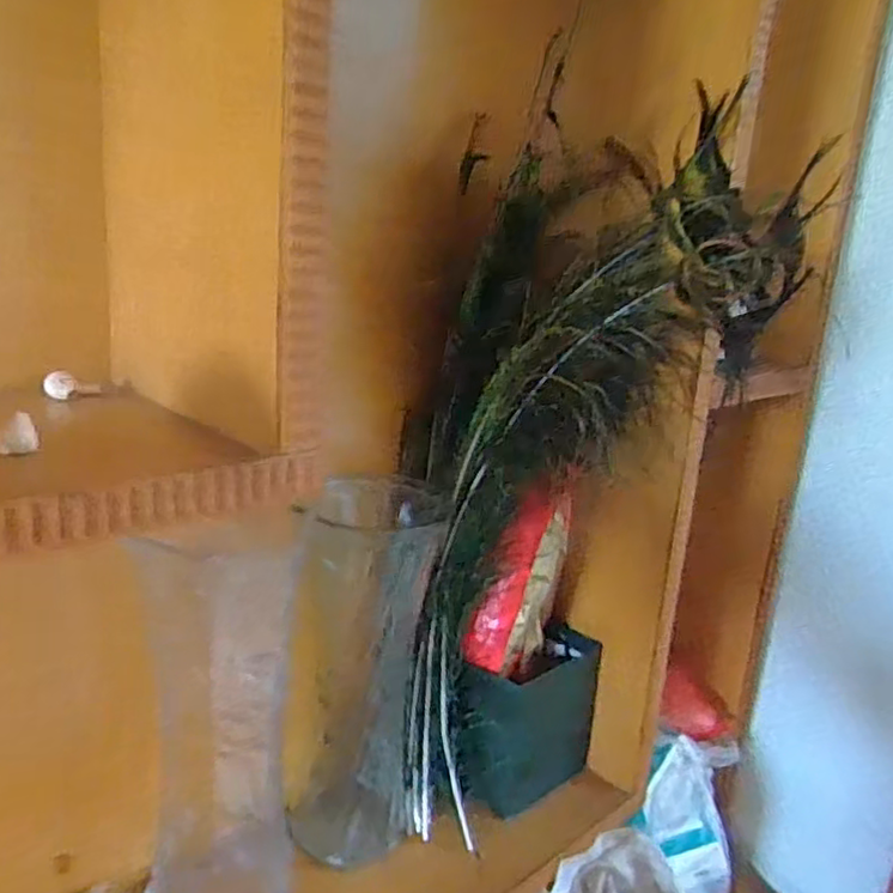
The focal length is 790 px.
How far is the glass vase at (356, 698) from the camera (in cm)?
61.8
